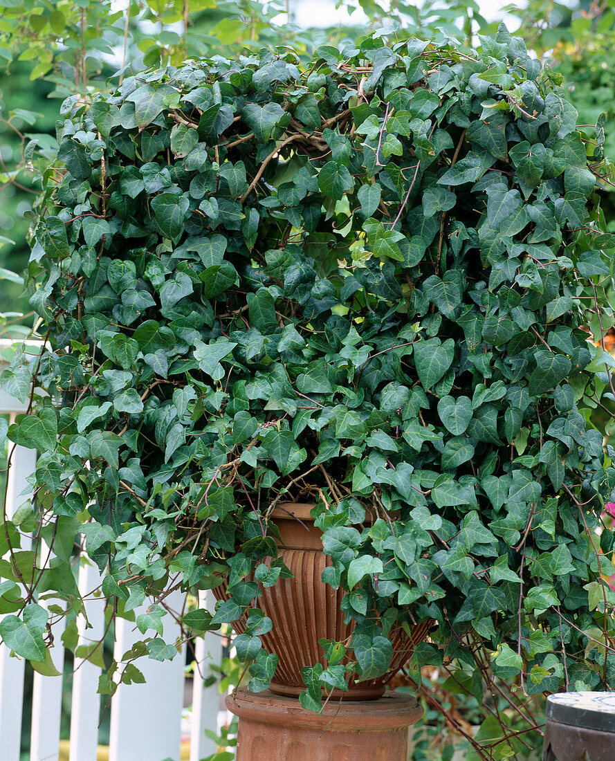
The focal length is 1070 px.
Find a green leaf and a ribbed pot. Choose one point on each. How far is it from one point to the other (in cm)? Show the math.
Green leaf: at (432, 360), depth ≈ 153.7 cm
Ribbed pot: at (313, 611), depth ≈ 158.2 cm
Offset across the image ≈ 41.0 cm
Depth offset = 158.2 - 153.7 = 4.5 cm
Total distance = sqrt(offset across the image^2 + depth offset^2) = sqrt(41.0^2 + 4.5^2) = 41.2 cm
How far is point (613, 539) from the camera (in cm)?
160.0
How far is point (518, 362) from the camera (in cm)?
152.2
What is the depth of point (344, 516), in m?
1.487
